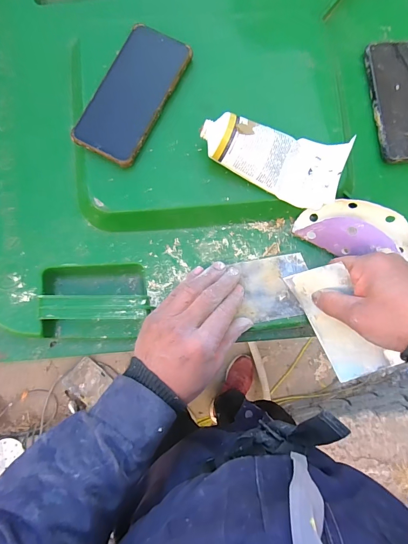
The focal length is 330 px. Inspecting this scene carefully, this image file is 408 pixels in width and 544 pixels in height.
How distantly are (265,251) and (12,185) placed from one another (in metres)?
0.320

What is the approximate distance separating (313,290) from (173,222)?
0.594 feet

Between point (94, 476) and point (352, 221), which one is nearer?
point (94, 476)

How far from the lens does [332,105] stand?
0.409 metres

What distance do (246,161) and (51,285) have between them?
0.903 ft

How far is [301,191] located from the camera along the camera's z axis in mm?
376

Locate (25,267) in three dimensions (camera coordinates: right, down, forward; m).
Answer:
(-0.214, -0.005, 0.392)

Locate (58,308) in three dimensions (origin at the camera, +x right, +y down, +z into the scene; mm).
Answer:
(-166, 42, 374)

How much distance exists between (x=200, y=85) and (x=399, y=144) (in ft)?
0.843

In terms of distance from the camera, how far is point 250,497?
254 millimetres

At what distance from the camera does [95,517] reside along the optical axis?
0.953ft

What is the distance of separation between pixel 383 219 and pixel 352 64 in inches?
8.57

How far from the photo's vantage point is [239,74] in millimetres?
400

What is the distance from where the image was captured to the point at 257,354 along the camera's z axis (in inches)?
54.13

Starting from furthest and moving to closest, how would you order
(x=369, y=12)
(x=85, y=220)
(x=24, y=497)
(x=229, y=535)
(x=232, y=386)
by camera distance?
(x=232, y=386) > (x=369, y=12) > (x=85, y=220) > (x=24, y=497) > (x=229, y=535)

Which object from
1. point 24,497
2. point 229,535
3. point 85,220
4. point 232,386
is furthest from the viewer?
point 232,386

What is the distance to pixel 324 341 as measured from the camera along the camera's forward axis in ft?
1.226

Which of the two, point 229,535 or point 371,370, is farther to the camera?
point 371,370

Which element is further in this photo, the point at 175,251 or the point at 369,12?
the point at 369,12

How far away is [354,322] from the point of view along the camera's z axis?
311mm

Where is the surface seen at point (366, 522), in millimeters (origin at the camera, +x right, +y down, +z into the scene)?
(112, 173, 227)

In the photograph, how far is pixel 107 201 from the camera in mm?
376

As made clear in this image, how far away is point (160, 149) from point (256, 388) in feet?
3.936
